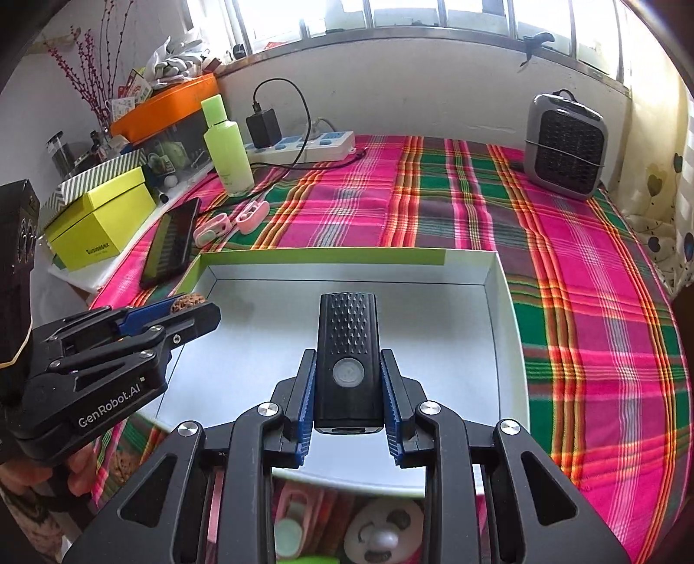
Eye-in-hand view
Which has the larger depth value, the point at (435, 100) or the point at (227, 168)?
A) the point at (435, 100)
B) the point at (227, 168)
A

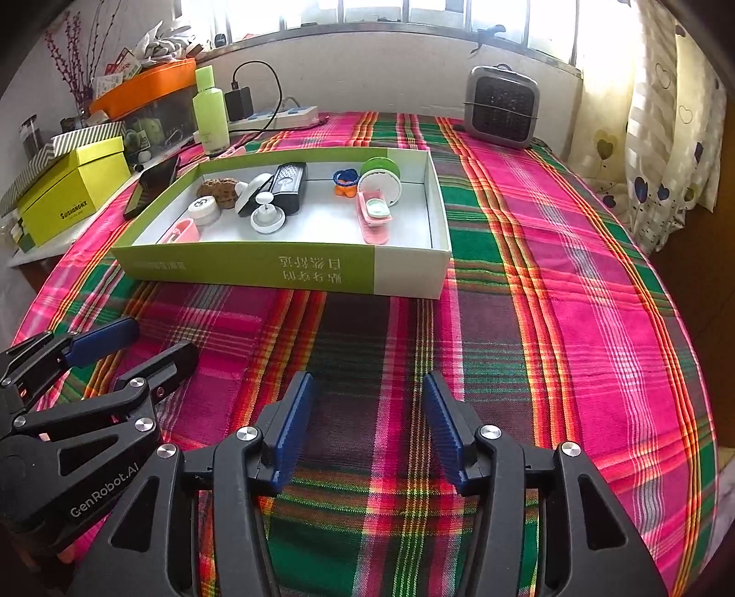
Which has the larger depth value, the point at (466, 187) or the point at (498, 293)?
A) the point at (466, 187)
B) the point at (498, 293)
A

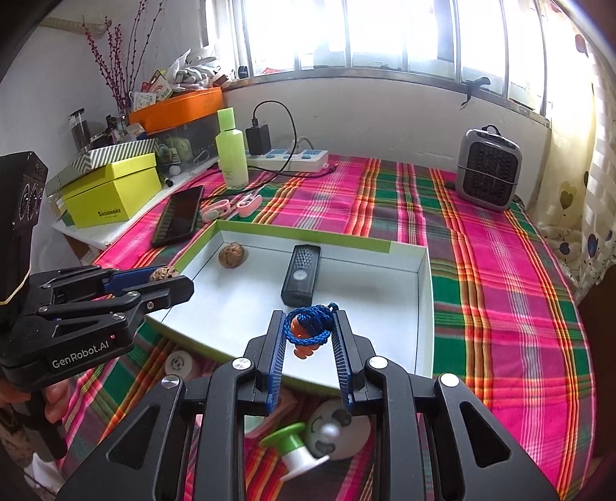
Which has the larger depth value, the point at (390, 88) or the point at (102, 278)?
A) the point at (390, 88)
B) the point at (102, 278)
A

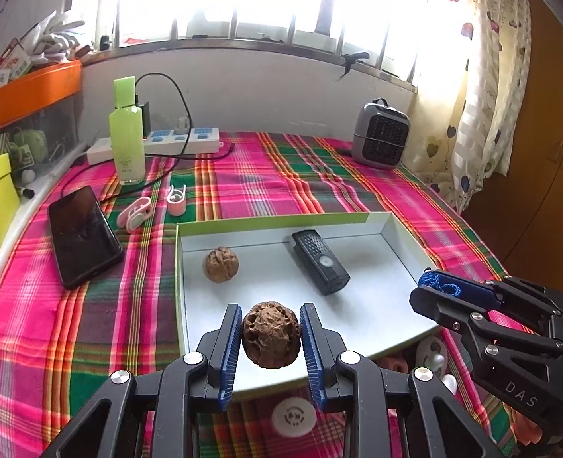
Which has the larger depth value, the point at (228, 262) or the point at (285, 103)?
A) the point at (228, 262)
B) the point at (285, 103)
B

